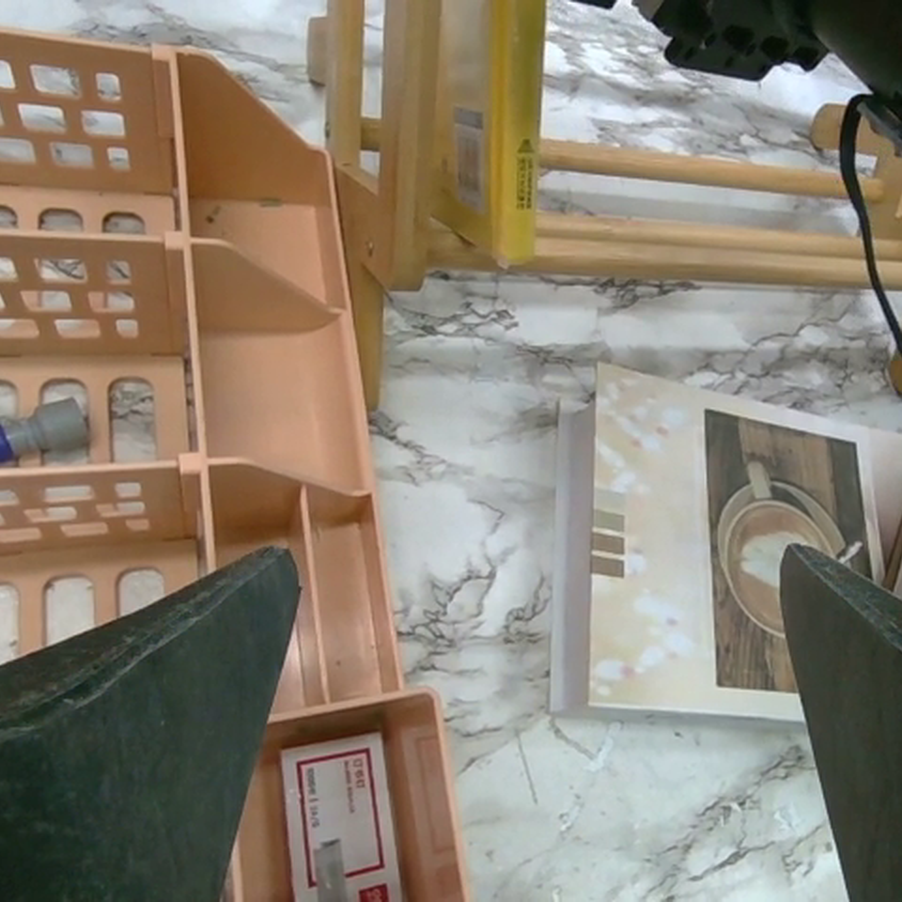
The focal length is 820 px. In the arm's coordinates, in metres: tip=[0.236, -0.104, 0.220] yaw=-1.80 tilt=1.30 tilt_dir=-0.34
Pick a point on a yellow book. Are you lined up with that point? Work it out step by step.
Yellow book: at (476, 215)
Spot straight below the gripper: (359, 695)
Gap right in the picture ≈ 0.002 m
Gap up in the picture ≈ 0.133 m
Picture right, in the arm's axes = (cos(yaw), sin(yaw)) = (cos(-1.80), sin(-1.80)) = (-0.227, -0.974)
Picture up, in the arm's axes = (-sin(yaw), cos(yaw)) = (0.974, -0.227)
Move = gap right * picture right + gap up * picture up = 0.002 * (-0.227, -0.974) + 0.133 * (0.974, -0.227) = (0.129, -0.032) m
Goal = tip + move = (0.236, -0.104) + (0.129, -0.032) = (0.365, -0.136) m
Length of the move = sqrt(0.129^2 + (-0.032)^2) = 0.133 m
Lined up (within 0.02 m)? 0.133 >= 0.02, so no
